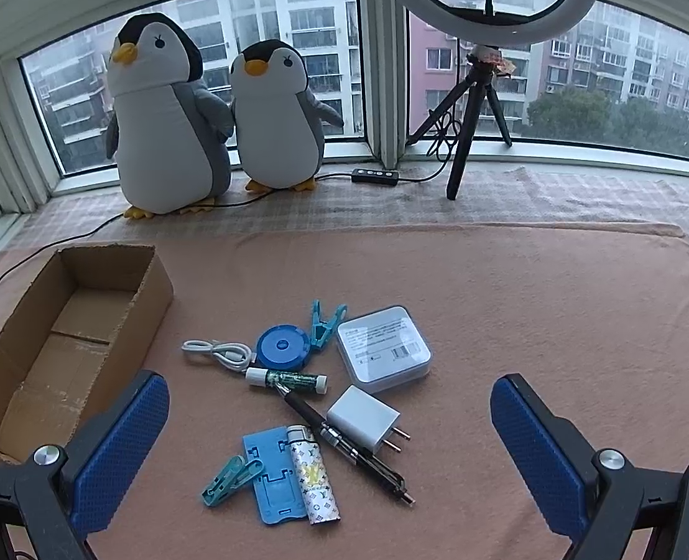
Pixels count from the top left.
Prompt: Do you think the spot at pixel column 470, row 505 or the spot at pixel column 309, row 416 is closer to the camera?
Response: spot at pixel column 470, row 505

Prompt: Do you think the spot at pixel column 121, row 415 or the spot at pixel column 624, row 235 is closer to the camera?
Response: spot at pixel column 121, row 415

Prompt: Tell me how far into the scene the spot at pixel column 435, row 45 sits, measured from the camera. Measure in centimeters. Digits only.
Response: 48.7

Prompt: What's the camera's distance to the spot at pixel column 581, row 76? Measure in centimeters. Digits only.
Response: 50.8

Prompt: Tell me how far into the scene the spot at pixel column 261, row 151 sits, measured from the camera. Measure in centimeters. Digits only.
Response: 49.6

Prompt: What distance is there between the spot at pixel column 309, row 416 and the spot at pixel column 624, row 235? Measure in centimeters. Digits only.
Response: 48.1

